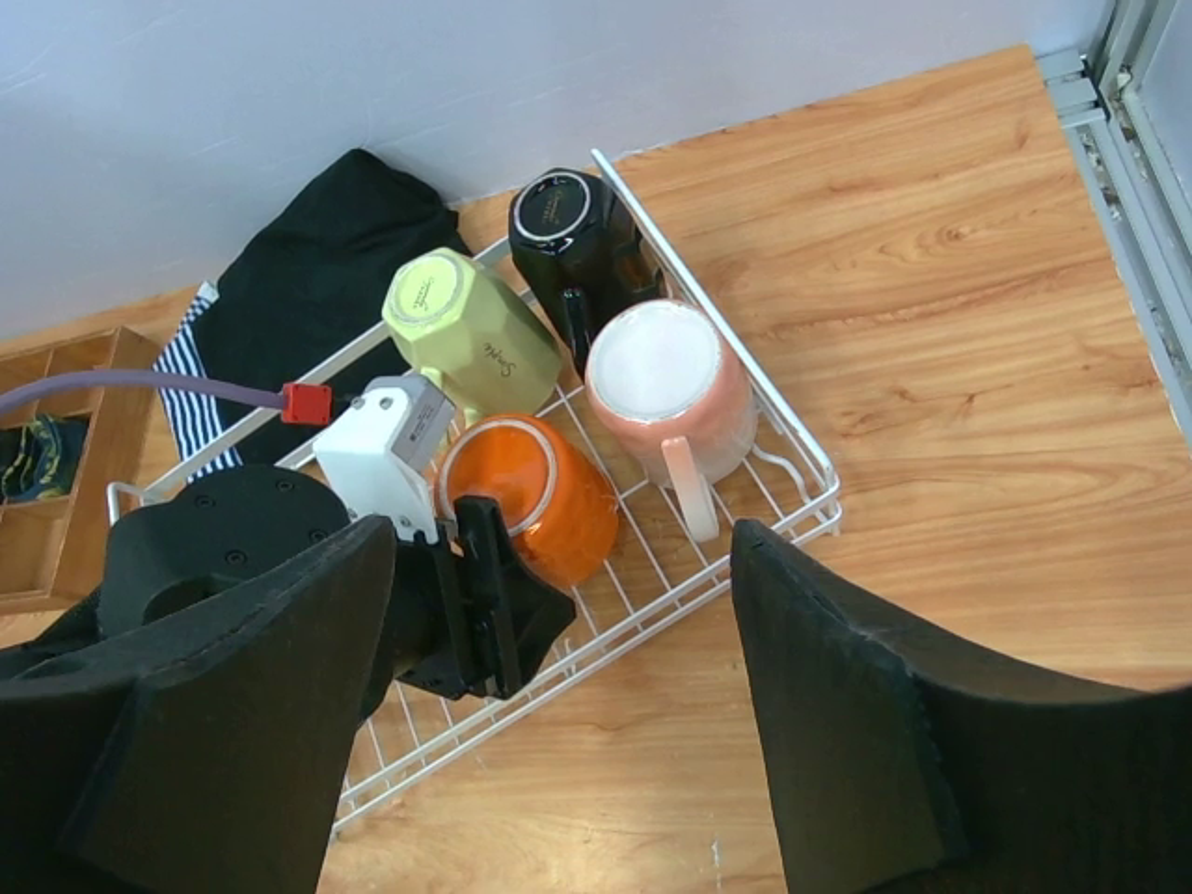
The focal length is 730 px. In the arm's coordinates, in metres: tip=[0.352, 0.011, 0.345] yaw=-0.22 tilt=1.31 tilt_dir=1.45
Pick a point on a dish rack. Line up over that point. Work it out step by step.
Dish rack: at (660, 576)
Going straight down, the gripper lands at: (755, 690)
Gap right in the picture ~ -0.055 m
Gap up in the picture ~ 0.072 m
Picture right, in the arm's axes = (cos(yaw), sin(yaw)) = (cos(-0.22), sin(-0.22)) = (0.976, -0.218)
Picture up, in the arm's axes = (-sin(yaw), cos(yaw)) = (0.218, 0.976)
Move = gap right * picture right + gap up * picture up = -0.055 * (0.976, -0.218) + 0.072 * (0.218, 0.976) = (-0.038, 0.082) m
Goal = tip + move = (0.352, 0.011) + (-0.038, 0.082) = (0.314, 0.093) m
Length of the move = sqrt((-0.038)**2 + 0.082**2) = 0.090 m
Already lined up (within 0.02 m)? 0.090 >= 0.02, so no
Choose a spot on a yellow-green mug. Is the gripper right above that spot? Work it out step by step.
Yellow-green mug: at (460, 326)
Going straight down, the gripper lands at: (755, 690)
Gap right in the picture ~ -0.132 m
Gap up in the picture ~ 0.188 m
Picture right, in the arm's axes = (cos(yaw), sin(yaw)) = (cos(-0.22), sin(-0.22)) = (0.976, -0.218)
Picture up, in the arm's axes = (-sin(yaw), cos(yaw)) = (0.218, 0.976)
Move = gap right * picture right + gap up * picture up = -0.132 * (0.976, -0.218) + 0.188 * (0.218, 0.976) = (-0.088, 0.212) m
Goal = tip + move = (0.352, 0.011) + (-0.088, 0.212) = (0.264, 0.223) m
Length of the move = sqrt((-0.088)**2 + 0.212**2) = 0.230 m
Lined up (within 0.02 m)? 0.230 >= 0.02, so no
